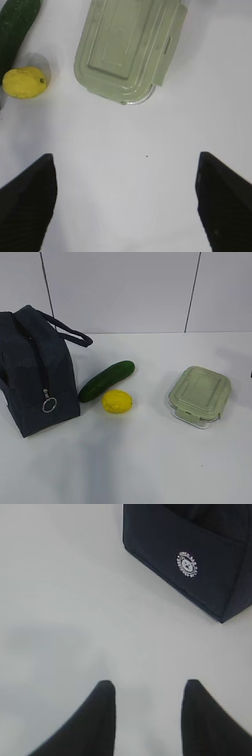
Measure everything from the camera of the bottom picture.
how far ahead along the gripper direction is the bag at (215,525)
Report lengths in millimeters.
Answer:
About 274 millimeters, forward only.
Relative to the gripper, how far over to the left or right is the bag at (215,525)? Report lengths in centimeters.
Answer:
Looks like 7.5 centimeters to the right.
